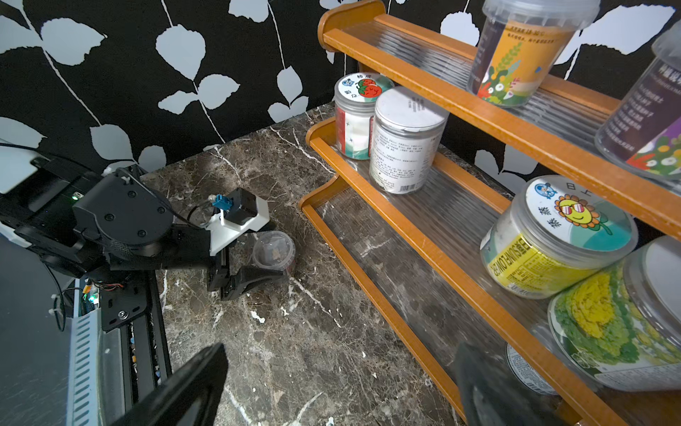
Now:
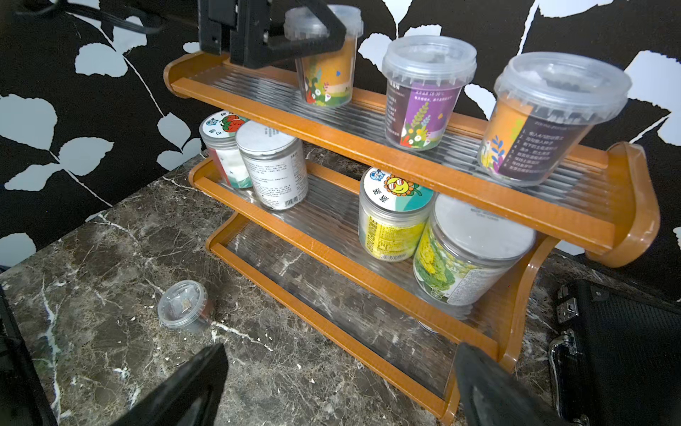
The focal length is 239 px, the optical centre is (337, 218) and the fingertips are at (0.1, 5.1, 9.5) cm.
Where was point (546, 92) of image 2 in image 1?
out of view
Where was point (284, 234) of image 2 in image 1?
[393, 221]
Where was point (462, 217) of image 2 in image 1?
out of view
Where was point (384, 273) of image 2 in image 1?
[506, 306]
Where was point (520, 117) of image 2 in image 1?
out of view
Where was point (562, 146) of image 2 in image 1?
out of view
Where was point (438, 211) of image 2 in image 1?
[649, 265]
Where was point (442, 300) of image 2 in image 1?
[587, 369]
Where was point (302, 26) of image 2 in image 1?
out of view
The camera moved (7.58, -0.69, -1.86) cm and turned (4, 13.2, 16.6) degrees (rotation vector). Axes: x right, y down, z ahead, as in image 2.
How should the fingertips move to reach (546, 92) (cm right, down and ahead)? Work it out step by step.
Same point in image 1: out of view, so can't triangulate
Depth ≈ 14.0 cm
Right of the camera ≈ 12.3 cm
Down from the camera ≈ -6.9 cm
Offset = (right, down, depth) − fingertips = (12.3, -6.9, 14.0) − (0.1, 5.1, 9.5) = (12.2, -12.0, 4.5) cm
Between the fingers? no
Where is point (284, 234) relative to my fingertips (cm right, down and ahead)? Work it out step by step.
Same point in image 1: (393, 221)
Lens distortion: small
Without the rotation = (393, 221) rotated by (-4, -13.2, -16.6) degrees = (339, 229)
Disparity in x = 339 − 284 = 55 px
Pixels from centre = 339 − 337 = 2 px
Depth = (focal length × move right − pixels from centre × move ahead) ÷ disparity = (239 × 7.58 − 2 × (-1.86)) ÷ 55 = (1811.62 − (-3.72)) ÷ 55 = 1815.34 ÷ 55 = 33.0 cm
Right of the camera = (x − centre x) × depth ÷ focal length = (284 − 337) × 33.0 ÷ 239 = -7.3 cm
Down from the camera = (y − centre y) × depth ÷ focal length = (234 − 218) × 33.0 ÷ 239 = 2.2 cm
Offset = (right, down, depth) − fingertips = (-7.3, 2.2, 33.0) − (0.1, 5.1, 9.5) = (-7.4, -2.9, 23.5) cm
Between the fingers? no
